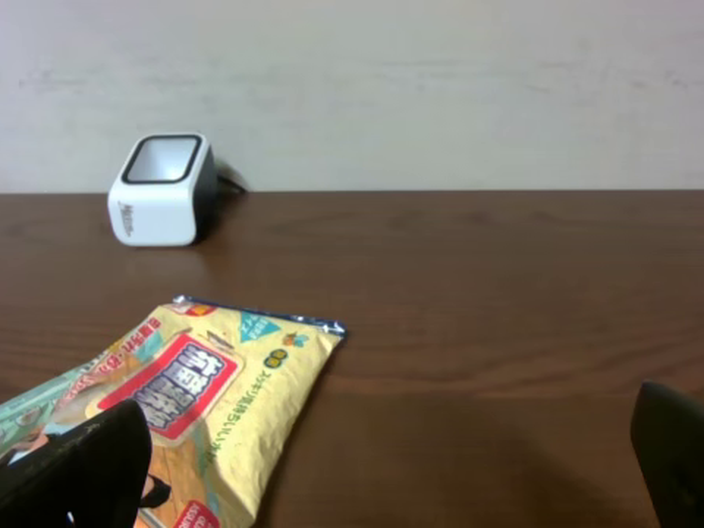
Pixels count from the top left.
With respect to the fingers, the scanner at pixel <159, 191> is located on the left.
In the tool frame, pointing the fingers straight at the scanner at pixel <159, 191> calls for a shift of 22.0 centimetres to the left and 6.0 centimetres down.
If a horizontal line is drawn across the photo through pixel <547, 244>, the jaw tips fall below it.
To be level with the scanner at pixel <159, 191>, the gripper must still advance 38.3 centimetres.
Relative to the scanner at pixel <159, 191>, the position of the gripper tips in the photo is lower.
